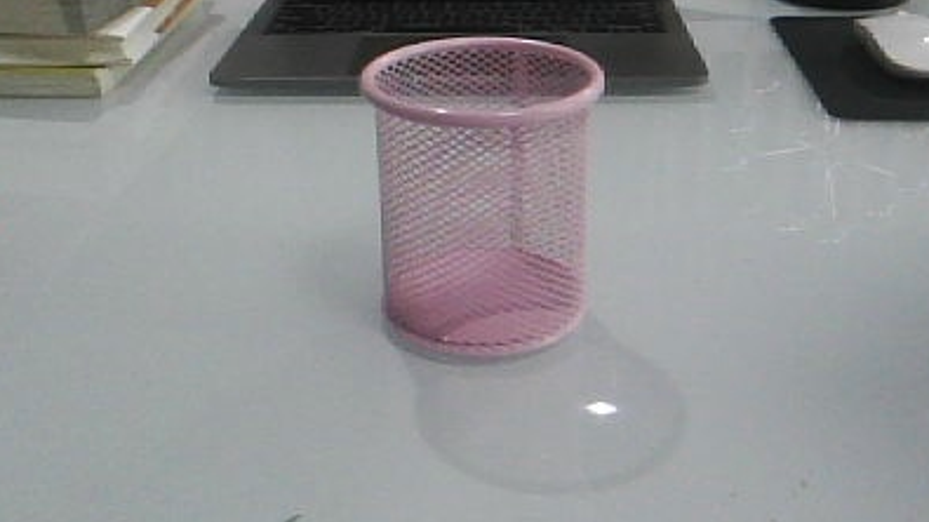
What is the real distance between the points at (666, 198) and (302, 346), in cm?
20.8
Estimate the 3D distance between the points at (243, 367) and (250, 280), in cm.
6.8
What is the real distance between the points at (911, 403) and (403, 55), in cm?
22.8
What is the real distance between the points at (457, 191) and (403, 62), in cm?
7.5
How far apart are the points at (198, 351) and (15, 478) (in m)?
0.086
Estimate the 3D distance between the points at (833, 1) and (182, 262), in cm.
54.4
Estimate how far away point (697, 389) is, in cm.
41.8
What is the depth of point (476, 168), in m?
0.400
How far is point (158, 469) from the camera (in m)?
0.378
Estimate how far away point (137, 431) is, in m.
0.396
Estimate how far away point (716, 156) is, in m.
0.617
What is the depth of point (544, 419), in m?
0.402
